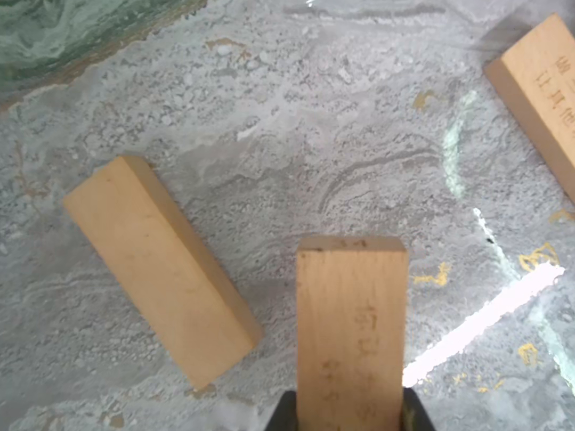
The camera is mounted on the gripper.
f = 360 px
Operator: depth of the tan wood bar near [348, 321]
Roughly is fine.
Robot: Close to 8cm.
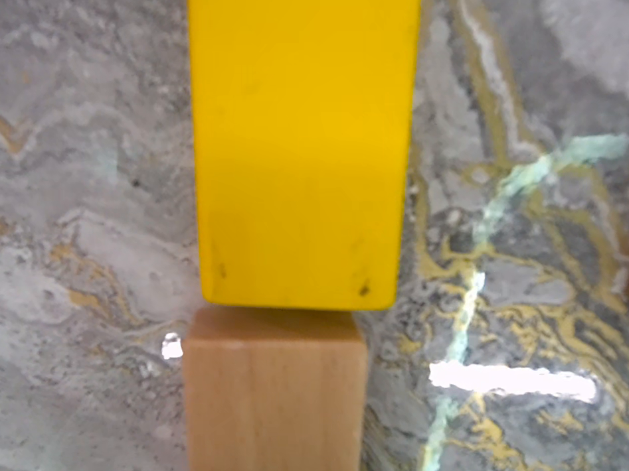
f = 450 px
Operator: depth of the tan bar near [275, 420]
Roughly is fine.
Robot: Close to 7cm.
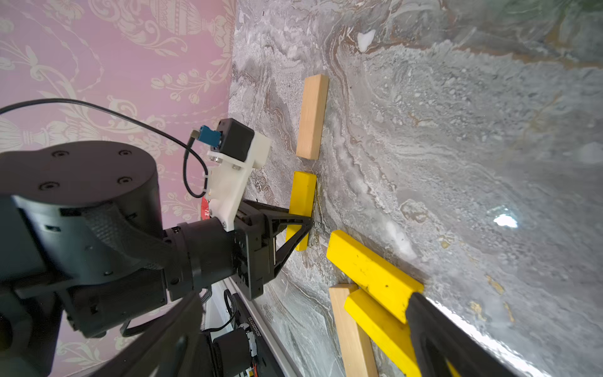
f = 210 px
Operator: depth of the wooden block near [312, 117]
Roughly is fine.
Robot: Close to 25cm.
